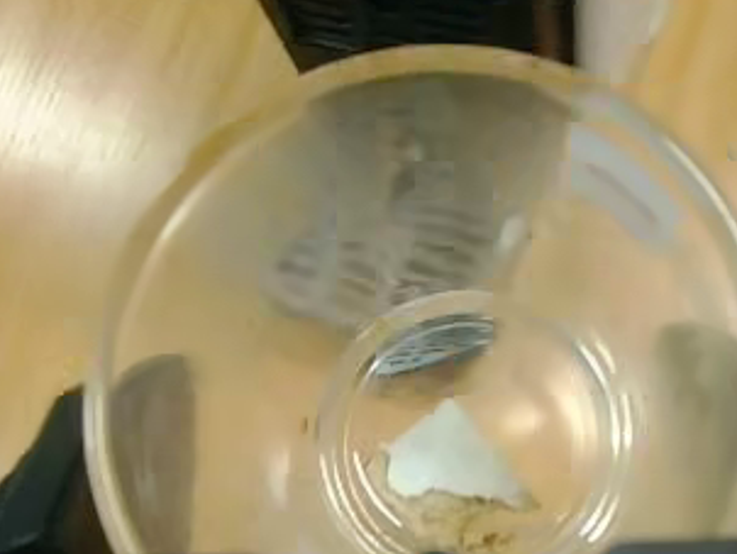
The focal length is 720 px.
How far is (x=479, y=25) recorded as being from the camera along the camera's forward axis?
0.193 m

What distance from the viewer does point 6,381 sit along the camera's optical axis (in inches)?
11.18

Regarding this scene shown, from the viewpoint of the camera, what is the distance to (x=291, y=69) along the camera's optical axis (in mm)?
303

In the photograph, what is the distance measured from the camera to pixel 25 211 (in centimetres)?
31.1

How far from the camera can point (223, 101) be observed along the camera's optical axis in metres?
0.305

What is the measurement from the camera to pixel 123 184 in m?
0.303

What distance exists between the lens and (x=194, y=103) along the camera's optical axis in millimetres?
309

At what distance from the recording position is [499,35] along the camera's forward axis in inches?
7.64

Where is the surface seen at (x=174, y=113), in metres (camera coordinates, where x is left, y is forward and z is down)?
(0.076, 0.309, -0.063)

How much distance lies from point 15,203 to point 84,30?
0.080 m

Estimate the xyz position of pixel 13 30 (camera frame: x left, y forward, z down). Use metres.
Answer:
(0.152, 0.348, -0.103)

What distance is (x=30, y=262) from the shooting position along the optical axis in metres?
0.301

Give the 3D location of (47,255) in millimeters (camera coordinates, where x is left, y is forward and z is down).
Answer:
(125, 300, -7)
